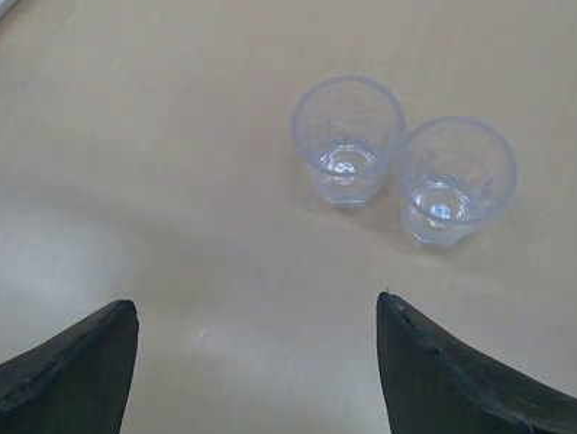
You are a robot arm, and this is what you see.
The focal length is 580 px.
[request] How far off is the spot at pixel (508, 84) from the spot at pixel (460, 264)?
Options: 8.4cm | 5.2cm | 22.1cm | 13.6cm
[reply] 13.6cm
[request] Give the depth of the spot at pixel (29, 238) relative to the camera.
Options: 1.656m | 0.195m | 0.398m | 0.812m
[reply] 0.398m
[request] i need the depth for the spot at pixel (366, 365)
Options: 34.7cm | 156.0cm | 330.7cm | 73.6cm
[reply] 34.7cm
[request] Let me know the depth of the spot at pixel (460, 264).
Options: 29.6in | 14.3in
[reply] 14.3in
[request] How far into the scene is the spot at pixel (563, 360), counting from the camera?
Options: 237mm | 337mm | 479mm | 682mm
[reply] 337mm
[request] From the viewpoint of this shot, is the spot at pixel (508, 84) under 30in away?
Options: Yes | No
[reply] Yes
